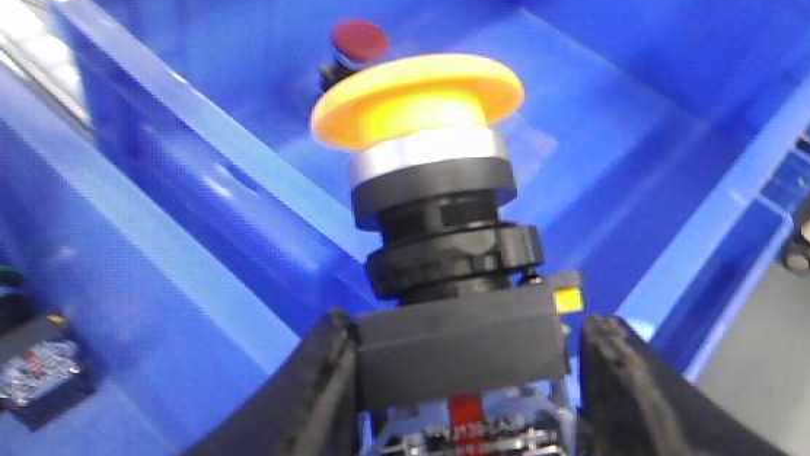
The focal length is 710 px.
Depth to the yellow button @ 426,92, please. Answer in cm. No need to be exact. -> approximately 11 cm
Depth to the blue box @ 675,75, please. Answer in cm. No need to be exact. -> approximately 61 cm
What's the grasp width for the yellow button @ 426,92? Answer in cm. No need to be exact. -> approximately 1 cm
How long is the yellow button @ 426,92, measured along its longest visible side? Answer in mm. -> approximately 34 mm
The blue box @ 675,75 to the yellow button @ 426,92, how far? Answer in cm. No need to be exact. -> approximately 54 cm
